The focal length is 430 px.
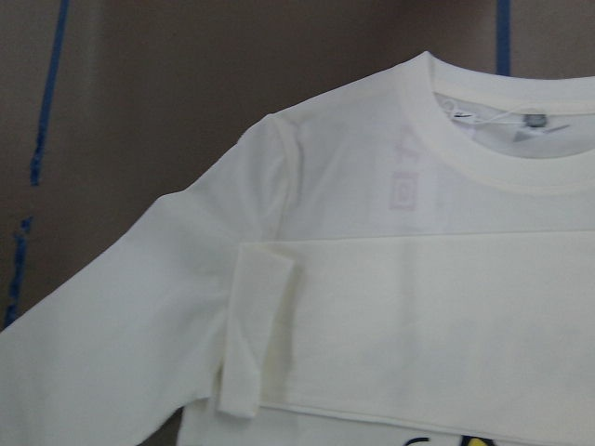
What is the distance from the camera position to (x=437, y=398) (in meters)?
0.291

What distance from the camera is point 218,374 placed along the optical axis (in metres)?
0.323

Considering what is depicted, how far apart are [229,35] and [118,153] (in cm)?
14.1

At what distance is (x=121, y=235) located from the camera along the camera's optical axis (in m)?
0.357

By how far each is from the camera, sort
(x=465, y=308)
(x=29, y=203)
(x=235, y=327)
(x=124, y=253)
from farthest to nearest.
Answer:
(x=29, y=203), (x=124, y=253), (x=235, y=327), (x=465, y=308)

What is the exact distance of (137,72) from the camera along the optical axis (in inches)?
15.10

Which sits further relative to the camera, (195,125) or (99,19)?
(99,19)

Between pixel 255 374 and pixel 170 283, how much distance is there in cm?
9.8

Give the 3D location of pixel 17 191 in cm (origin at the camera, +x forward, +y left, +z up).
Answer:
(38.3, 25.1, 2.7)

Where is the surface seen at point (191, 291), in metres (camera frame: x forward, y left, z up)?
(0.338, 0.085, -0.055)

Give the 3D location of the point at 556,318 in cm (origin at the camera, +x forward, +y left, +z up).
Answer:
(29.0, -17.4, -6.5)

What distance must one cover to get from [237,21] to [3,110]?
0.236 meters

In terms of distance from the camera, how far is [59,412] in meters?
0.339

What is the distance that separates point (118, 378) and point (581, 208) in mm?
365

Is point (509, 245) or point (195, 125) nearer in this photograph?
point (509, 245)

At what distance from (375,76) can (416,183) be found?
0.308 feet

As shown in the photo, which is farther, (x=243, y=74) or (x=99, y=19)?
(x=99, y=19)

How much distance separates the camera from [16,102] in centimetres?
40.1

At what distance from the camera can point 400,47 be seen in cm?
34.5

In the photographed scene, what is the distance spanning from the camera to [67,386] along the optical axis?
1.120 ft

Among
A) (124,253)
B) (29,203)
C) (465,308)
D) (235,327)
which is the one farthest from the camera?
(29,203)

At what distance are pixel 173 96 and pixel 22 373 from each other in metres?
0.262

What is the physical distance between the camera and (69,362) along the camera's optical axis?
1.130 ft
